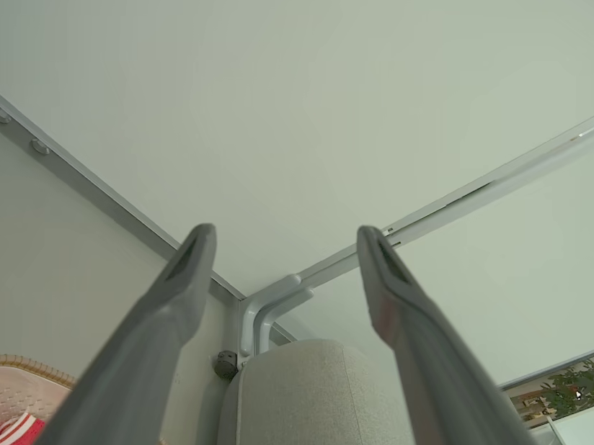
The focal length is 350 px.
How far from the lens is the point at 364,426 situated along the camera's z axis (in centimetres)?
56.2

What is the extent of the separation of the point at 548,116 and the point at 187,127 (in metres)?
0.692

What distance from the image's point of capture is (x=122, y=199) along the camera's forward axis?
709 millimetres

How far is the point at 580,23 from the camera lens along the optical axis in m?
0.593

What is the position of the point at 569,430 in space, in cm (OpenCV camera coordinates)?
(240.4, 184.6, 315.6)

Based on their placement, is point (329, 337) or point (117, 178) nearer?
point (117, 178)

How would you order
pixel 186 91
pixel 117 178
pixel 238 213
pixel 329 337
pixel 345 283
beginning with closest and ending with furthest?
pixel 186 91 → pixel 117 178 → pixel 238 213 → pixel 345 283 → pixel 329 337

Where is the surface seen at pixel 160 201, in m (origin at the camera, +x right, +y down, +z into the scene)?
(-0.286, -0.043, 0.724)

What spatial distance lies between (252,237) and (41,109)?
47.7cm

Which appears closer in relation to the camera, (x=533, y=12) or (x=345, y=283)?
(x=533, y=12)

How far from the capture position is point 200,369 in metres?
0.765

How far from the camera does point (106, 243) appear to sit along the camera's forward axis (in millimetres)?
709

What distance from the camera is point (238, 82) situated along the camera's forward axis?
23.35 inches

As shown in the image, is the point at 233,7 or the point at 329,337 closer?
the point at 233,7

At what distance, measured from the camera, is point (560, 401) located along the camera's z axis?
3863 millimetres

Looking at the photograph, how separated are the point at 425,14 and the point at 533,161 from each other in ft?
1.343

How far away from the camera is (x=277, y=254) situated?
0.854 m

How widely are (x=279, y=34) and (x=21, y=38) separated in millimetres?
405

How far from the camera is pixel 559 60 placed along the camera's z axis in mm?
632

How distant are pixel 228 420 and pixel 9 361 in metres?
0.433

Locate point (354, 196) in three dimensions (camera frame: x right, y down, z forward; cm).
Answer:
(12.3, -5.7, 77.1)

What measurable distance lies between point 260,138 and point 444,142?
0.363m

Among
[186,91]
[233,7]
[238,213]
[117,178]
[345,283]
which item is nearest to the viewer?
[233,7]
